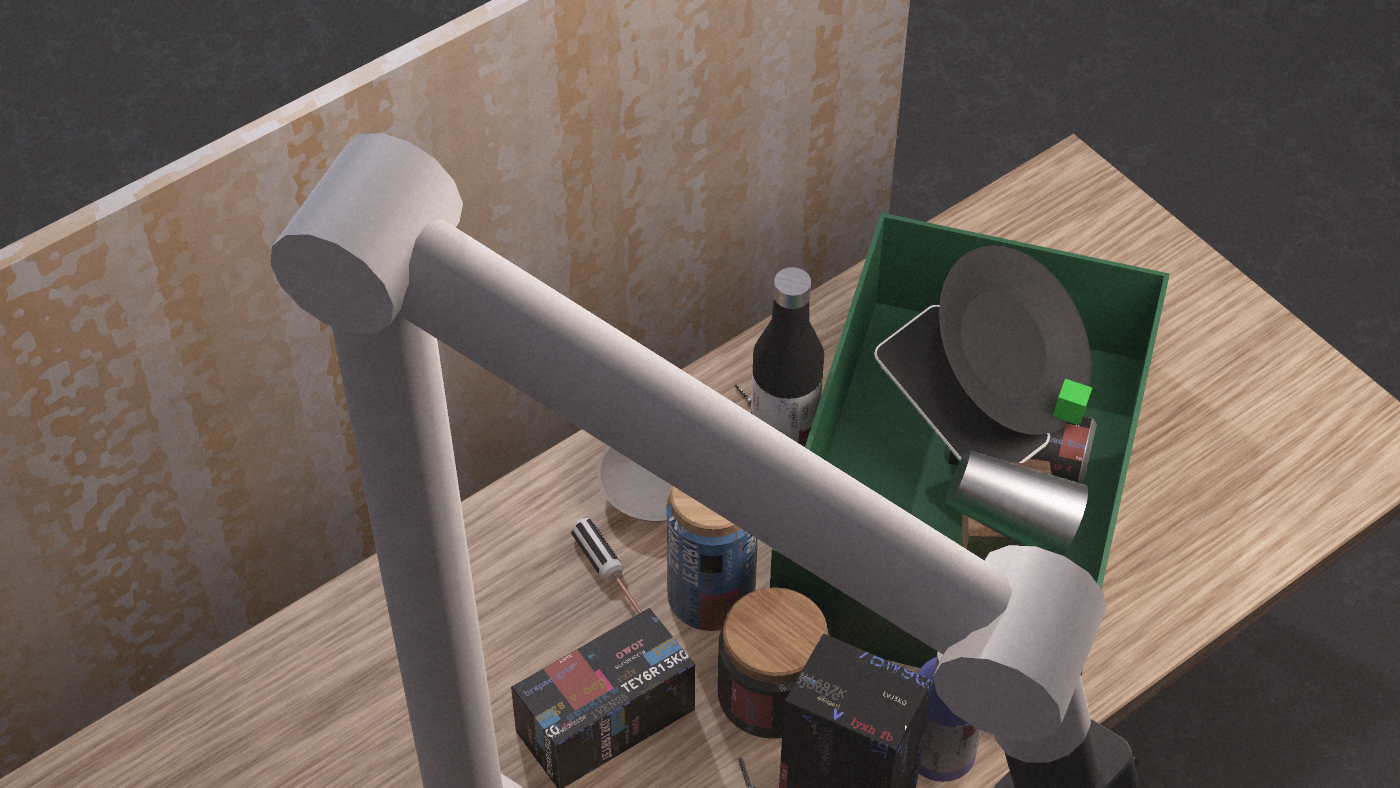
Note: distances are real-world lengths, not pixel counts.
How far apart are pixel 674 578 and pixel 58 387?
560 millimetres

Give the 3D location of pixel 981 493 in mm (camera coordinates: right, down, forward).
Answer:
(230, 81, 1947)

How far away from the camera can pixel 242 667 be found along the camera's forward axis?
1976 millimetres

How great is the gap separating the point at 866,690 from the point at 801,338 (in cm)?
33.3

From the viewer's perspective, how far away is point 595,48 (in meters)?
2.22

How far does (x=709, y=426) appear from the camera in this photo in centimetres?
121.7

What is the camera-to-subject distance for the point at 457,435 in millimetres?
2490

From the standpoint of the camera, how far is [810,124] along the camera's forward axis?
253.7cm

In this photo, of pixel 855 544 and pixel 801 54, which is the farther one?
pixel 801 54

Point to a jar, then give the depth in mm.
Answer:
[765,656], 1869 mm

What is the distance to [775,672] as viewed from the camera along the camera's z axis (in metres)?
1.86

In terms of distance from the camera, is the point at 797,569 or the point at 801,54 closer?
the point at 797,569

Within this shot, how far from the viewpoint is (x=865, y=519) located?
122.8 centimetres

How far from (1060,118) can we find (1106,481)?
1370 mm

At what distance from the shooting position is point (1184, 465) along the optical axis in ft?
6.92

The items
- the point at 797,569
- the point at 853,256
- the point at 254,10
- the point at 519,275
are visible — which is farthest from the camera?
the point at 254,10

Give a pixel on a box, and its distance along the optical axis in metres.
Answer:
(604, 698), 1.876 metres

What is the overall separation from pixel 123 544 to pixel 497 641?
1.503ft

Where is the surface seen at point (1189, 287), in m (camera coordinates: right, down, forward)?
(0.459, -0.100, 2.239)
